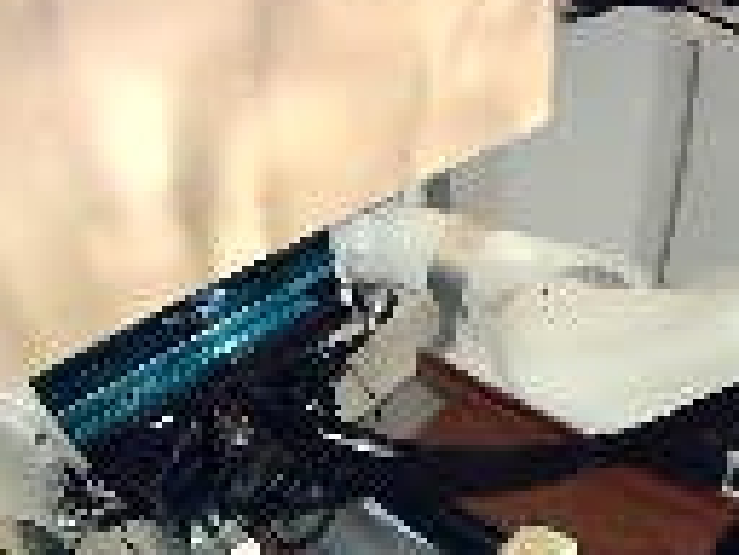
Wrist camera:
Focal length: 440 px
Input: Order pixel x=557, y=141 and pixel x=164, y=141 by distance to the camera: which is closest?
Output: Pixel x=164, y=141.
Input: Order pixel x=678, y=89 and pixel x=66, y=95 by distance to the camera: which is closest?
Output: Pixel x=66, y=95.
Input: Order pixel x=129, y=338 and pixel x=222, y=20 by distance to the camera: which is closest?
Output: Pixel x=222, y=20.
